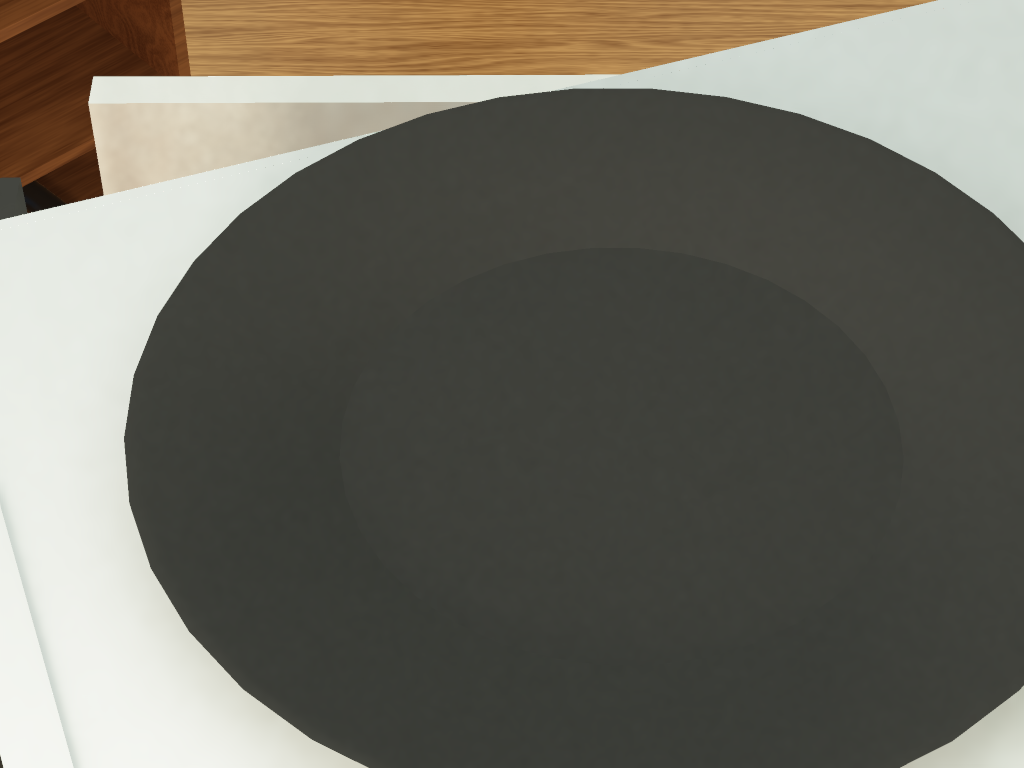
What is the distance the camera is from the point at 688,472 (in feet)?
2.020

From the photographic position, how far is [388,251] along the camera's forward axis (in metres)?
0.663

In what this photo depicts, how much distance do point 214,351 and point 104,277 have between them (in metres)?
0.055

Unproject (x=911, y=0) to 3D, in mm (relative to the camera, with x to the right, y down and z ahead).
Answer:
(441, -424, 2779)

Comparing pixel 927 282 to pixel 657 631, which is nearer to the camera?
pixel 657 631

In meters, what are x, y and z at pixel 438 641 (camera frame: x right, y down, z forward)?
(-0.017, 0.059, 0.577)

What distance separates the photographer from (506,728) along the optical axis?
1.817 ft

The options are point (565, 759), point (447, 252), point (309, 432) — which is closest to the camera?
point (565, 759)

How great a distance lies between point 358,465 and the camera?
0.618 meters

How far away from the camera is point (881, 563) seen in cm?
59.4

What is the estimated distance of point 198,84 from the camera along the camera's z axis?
1.216m

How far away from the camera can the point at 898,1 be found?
2778 mm

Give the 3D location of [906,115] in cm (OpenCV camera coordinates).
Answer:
(11.2, -7.6, 71.4)

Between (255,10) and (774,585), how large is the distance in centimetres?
225.9

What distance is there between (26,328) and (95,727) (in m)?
0.132

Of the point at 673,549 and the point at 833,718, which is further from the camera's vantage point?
the point at 673,549

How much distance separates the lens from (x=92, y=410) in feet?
2.091

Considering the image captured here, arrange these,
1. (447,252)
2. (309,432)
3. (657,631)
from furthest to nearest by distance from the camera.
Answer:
(447,252), (309,432), (657,631)

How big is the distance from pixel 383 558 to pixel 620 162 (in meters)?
0.146

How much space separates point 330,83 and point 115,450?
61.0 cm

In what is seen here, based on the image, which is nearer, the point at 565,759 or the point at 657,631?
the point at 565,759

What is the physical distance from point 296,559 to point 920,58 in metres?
0.259

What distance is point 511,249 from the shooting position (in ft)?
2.196
